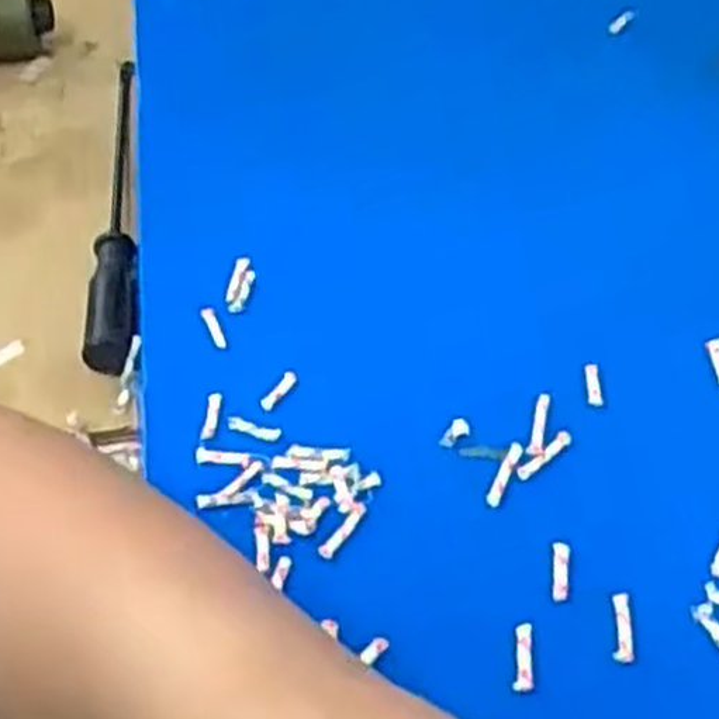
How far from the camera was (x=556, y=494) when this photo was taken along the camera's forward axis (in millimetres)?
454

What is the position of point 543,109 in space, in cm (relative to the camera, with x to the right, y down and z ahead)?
(12.4, -17.0, 76.0)

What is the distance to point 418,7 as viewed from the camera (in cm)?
75.1

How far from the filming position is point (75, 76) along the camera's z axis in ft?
2.387

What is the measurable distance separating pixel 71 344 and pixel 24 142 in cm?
18.0

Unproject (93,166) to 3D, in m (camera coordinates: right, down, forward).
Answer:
(-0.163, -0.118, 0.680)

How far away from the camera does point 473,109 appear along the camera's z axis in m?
0.757

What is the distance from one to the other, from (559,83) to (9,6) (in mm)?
355

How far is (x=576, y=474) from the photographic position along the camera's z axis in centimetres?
46.0

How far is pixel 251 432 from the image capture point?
1.607 feet

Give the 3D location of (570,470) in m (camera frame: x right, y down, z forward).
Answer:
(0.086, 0.045, 0.462)

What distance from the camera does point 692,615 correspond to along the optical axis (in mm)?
418

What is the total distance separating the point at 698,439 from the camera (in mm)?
470

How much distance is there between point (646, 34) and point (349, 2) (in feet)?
0.673

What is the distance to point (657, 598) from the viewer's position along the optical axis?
423 millimetres
